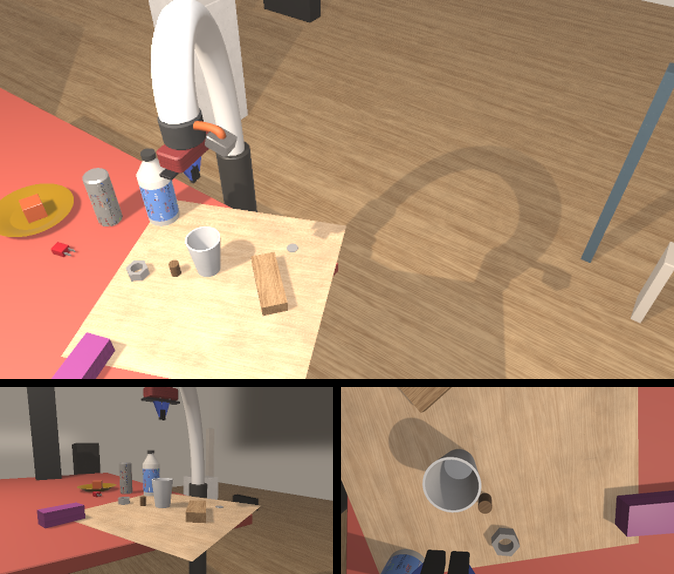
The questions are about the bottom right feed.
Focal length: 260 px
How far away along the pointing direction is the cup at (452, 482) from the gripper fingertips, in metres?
About 0.251 m along the axis.
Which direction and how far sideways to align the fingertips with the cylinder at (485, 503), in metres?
For the cylinder at (485, 503): 0.025 m to the right.
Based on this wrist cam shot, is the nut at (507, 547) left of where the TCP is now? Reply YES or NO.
NO
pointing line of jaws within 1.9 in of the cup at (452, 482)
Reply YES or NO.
NO
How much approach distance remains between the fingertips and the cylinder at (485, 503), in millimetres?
236 mm along the approach axis.
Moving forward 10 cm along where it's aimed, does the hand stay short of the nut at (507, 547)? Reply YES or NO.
YES
